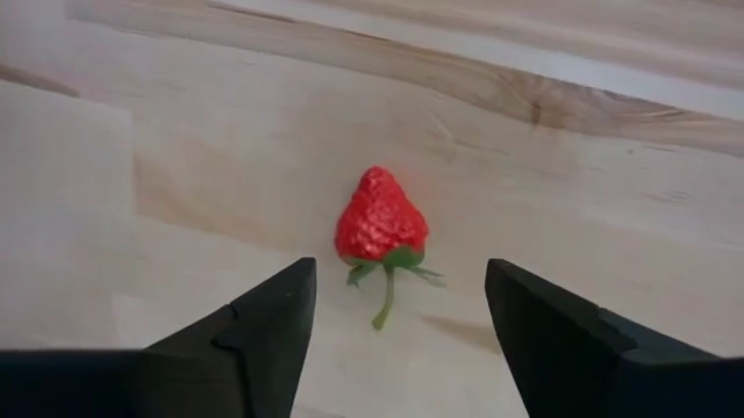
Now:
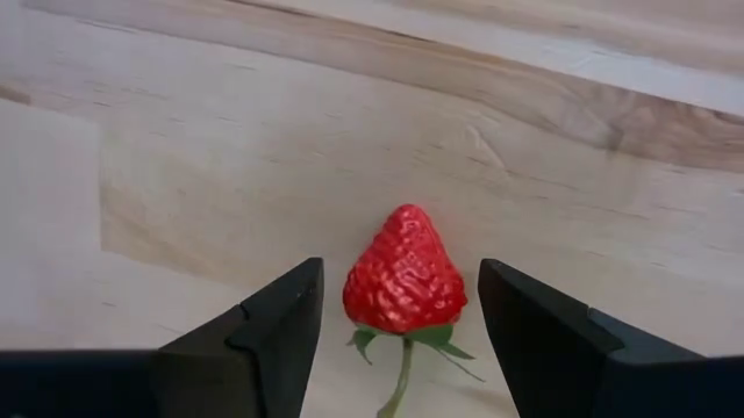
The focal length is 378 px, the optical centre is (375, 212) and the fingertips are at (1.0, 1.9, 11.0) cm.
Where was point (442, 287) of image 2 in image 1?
[405, 222]
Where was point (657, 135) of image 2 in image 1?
[566, 111]
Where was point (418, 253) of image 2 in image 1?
[384, 200]
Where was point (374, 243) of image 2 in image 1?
[353, 199]
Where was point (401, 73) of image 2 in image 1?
[368, 66]
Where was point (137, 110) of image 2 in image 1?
[163, 100]
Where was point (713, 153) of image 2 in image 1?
[608, 124]
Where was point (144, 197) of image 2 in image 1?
[170, 170]
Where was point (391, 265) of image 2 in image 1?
[364, 212]
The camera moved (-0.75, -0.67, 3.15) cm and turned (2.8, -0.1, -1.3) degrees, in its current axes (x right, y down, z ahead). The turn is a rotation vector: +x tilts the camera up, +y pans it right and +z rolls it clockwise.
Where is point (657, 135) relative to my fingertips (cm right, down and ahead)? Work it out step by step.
Match in image 1: (566, 111)
Lens distortion: small
Corrected for the turn = (566, 111) rotated by (-2.8, 0.1, 1.3) degrees = (567, 135)
Shift in x = 567 − 657 = -90 px
Pixels from centre = 567 − 375 = 192 px
Depth = (focal length × move right − pixels from centre × move ahead) ÷ shift = (378 × (-0.75) − 192 × 3.15) ÷ (-90) = (-283.5 − 604.8) ÷ (-90) = -888.3 ÷ (-90) = 9.9 cm
Right of the camera ≈ 7.5 cm
Down from the camera ≈ -2.1 cm
Offset = (right, down, depth) − fingertips = (7.5, -2.1, 9.9) − (1.0, 1.9, 11.0) = (6.5, -4.0, -1.1) cm
Between the fingers? no
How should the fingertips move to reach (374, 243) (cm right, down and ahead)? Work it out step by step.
Match in image 1: (353, 199)
Lens distortion: small
Corrected for the turn = (353, 199) rotated by (-2.8, 0.1, 1.3) degrees = (354, 217)
Shift in y = 217 − 243 = -26 px
Pixels from centre = 217 − 212 = 5 px
Depth = (focal length × move down − pixels from centre × move ahead) ÷ shift = (378 × (-0.67) − 5 × 3.15) ÷ (-26) = (-253.26 − 15.75) ÷ (-26) = -269.01 ÷ (-26) = 10.3 cm
Right of the camera = (x − centre x) × depth ÷ focal length = (374 − 375) × 10.3 ÷ 378 = 0.0 cm
Down from the camera = (y − centre y) × depth ÷ focal length = (243 − 212) × 10.3 ÷ 378 = 0.8 cm
Offset = (right, down, depth) − fingertips = (0.0, 0.8, 10.3) − (1.0, 1.9, 11.0) = (-1.0, -1.1, -0.7) cm
Between the fingers? maybe
